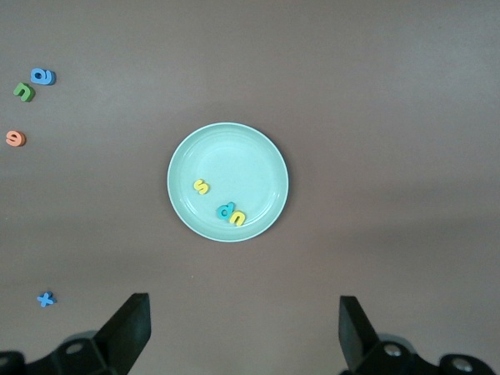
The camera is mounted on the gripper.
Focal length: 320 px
<question>The blue plate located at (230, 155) — left of the gripper or not? (yes/no)</question>
<answer>yes</answer>
<question>From the tips of the fingers, how far forward along the approach axis is the blue plate in centimetres? Roughly is fine. Don't use digits.</question>
<answer>thirty-nine centimetres</answer>
